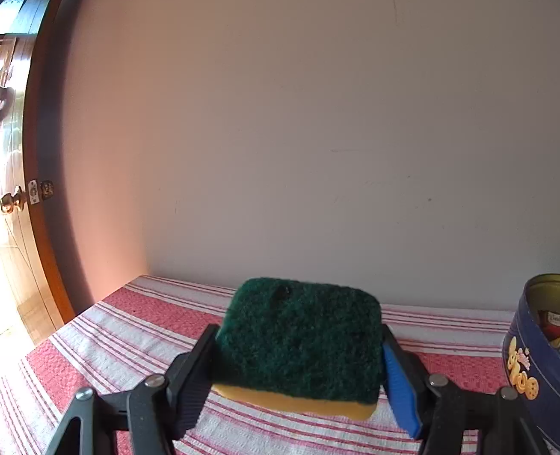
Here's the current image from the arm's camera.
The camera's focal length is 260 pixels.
depth at pixel (100, 312) (cm) = 32.1
farther from lens, pixel (233, 268) or the scouring sponge near (300, 341) = pixel (233, 268)
distance from the scouring sponge near (300, 341) to pixel (163, 181) (cm) = 38.5
point-to-point distance pixel (88, 278)–pixel (452, 321) (cm) = 83.2
camera distance pixel (88, 278) minus pixel (452, 321) (cm) = 34.4
